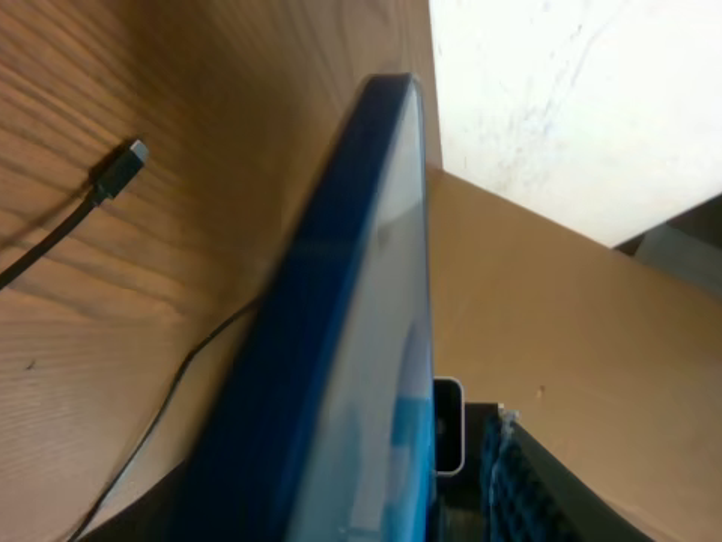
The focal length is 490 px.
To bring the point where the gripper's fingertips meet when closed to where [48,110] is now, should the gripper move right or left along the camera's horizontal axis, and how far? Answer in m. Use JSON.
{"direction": "left", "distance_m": 0.118}

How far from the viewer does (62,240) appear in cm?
21.9

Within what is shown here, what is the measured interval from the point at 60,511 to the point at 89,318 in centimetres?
15.8

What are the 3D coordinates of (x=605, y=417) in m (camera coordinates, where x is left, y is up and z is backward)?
(-0.427, -0.256, -0.830)

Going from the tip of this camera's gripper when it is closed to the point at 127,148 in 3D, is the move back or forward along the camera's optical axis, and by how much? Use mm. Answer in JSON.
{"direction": "forward", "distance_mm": 129}

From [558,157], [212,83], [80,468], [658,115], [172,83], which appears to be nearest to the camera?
[172,83]

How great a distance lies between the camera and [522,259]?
2.979 feet

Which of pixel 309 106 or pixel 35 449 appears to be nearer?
pixel 35 449

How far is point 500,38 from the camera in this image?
0.462 meters

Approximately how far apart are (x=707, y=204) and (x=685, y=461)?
462mm

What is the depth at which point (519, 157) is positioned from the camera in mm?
718

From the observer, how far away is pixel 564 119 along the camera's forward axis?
547mm

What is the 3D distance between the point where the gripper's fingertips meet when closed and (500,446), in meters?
0.025

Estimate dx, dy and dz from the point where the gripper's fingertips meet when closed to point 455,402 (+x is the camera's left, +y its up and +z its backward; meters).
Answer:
(-0.040, -0.027, -0.128)

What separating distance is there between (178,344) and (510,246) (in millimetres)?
705

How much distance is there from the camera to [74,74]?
0.608 feet

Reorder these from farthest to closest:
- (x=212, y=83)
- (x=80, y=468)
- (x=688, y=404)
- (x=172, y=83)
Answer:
(x=688, y=404) > (x=80, y=468) > (x=212, y=83) > (x=172, y=83)

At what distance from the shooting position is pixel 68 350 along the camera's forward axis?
25.7 centimetres

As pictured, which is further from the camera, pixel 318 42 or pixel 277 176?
pixel 277 176

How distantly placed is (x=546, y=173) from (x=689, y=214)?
200 mm

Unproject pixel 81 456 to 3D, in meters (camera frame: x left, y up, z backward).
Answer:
(0.179, -0.119, -0.319)

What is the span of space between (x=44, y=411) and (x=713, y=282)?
3.618 ft

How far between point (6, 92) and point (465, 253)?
2.725 feet

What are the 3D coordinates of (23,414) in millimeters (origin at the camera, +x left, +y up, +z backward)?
(170, -73, -252)

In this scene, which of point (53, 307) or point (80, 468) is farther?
point (80, 468)

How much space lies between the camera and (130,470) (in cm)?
39.0

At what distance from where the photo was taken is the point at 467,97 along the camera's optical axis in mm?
626
